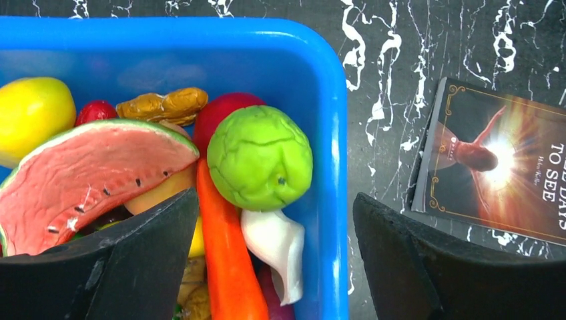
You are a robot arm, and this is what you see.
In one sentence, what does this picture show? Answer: It shows a blue bin of toy fruits and vegetables on a black marbled surface, with a dark box or book beside it and your gripper fingers at the bottom.
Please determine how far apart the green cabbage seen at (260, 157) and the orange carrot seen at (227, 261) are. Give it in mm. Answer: 89
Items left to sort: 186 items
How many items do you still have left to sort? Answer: I have 186 items left to sort.
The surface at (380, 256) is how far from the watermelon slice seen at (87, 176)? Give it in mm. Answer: 183
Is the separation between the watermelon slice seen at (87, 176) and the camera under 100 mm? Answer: no
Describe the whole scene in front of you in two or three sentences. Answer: A blue bin full of toy fruits and vegetables sits on a black surface with white marbling, including a watermelon slice and a round green cabbage-like piece. To the right of the bin lies a dark box or book with a glowing picture on its cover. Two dark gripper fingers reach in from the bottom of the view.
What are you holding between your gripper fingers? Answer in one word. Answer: Nothing
